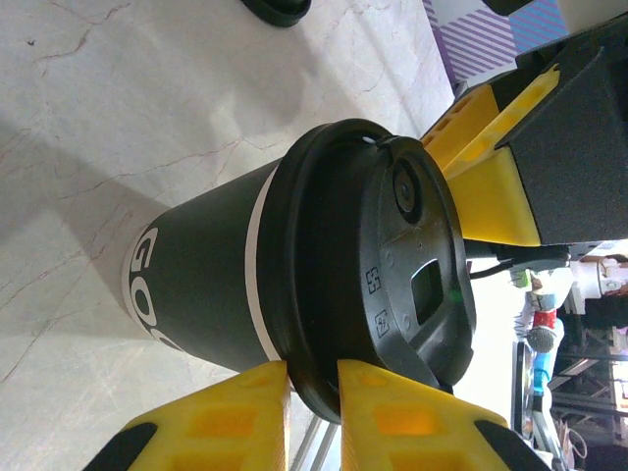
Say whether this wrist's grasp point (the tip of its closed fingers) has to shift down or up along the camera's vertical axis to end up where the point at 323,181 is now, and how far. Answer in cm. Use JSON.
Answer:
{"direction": "up", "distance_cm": 4.9}

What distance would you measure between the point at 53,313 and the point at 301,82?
210 mm

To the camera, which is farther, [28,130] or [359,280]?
[28,130]

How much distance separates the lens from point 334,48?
1.017 feet

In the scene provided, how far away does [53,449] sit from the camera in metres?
0.137

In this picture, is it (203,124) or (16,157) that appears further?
(203,124)

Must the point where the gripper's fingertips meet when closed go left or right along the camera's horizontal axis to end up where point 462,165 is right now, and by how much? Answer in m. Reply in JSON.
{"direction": "right", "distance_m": 0.051}

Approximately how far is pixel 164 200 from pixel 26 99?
2.51 inches

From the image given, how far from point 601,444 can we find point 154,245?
311.4 centimetres

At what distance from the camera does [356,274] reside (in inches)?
3.36

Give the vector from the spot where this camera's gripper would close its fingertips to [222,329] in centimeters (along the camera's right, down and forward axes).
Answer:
(-2.5, -0.9, 1.5)

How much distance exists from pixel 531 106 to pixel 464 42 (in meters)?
0.537

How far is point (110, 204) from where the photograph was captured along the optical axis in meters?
0.162

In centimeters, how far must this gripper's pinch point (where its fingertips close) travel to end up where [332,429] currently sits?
19.5

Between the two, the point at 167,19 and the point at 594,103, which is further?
the point at 167,19

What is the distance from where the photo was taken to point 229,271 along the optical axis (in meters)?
0.100

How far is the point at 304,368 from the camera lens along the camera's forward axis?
0.087 m

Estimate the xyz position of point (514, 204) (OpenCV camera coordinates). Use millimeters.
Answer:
(64, -10, 119)

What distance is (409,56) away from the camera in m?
0.431

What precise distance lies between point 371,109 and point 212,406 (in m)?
0.323

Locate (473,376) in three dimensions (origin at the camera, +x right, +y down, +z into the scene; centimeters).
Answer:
(21.3, 18.0, 49.4)

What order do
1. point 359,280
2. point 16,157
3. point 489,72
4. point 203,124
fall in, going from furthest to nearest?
point 489,72 > point 203,124 > point 16,157 > point 359,280

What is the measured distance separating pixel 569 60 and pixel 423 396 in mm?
115

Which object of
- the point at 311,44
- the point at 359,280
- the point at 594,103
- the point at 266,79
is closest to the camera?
the point at 359,280

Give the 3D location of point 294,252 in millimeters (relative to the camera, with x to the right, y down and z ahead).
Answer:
(-3, 4, 88)

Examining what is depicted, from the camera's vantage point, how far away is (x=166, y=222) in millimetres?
146

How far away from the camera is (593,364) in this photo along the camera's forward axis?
235.5 cm
